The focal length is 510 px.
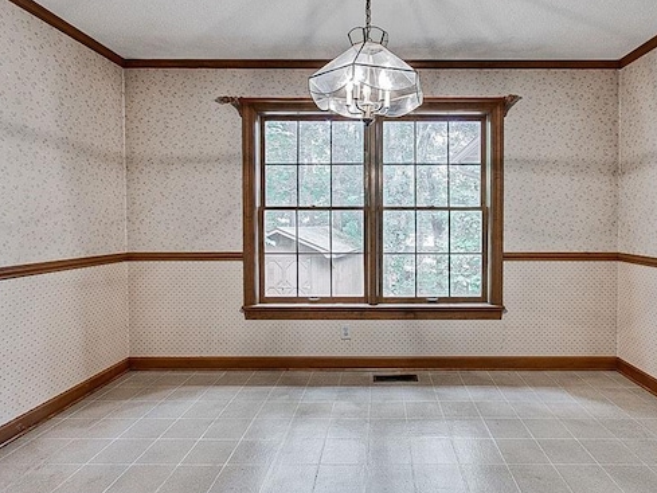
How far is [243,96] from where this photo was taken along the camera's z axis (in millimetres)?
4471

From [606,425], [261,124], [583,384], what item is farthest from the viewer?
[261,124]

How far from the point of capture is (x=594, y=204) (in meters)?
4.29

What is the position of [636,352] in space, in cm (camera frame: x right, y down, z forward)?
(248, 85, 397)

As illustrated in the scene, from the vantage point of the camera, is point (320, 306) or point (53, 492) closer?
point (53, 492)

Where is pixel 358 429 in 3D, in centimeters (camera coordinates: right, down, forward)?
(18, 113, 313)

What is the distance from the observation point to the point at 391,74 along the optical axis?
8.06ft

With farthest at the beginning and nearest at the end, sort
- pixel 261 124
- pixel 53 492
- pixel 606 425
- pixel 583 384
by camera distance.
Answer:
pixel 261 124 > pixel 583 384 > pixel 606 425 > pixel 53 492

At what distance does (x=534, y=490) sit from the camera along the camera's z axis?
7.66ft

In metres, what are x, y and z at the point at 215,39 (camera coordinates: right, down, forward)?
(-0.84, -1.55, 3.97)

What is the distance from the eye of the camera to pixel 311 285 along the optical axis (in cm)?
459

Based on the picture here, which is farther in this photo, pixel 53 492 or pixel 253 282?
pixel 253 282

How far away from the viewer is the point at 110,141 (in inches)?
171

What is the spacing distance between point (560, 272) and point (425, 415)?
1.92m

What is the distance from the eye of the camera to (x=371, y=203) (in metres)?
4.48

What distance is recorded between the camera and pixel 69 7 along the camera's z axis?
3.45 m

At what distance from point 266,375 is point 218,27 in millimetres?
2713

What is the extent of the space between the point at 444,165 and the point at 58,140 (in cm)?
298

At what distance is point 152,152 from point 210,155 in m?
0.49

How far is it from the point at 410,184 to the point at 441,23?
4.51 feet

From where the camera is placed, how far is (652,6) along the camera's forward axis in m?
3.20

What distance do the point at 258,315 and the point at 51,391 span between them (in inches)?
63.8
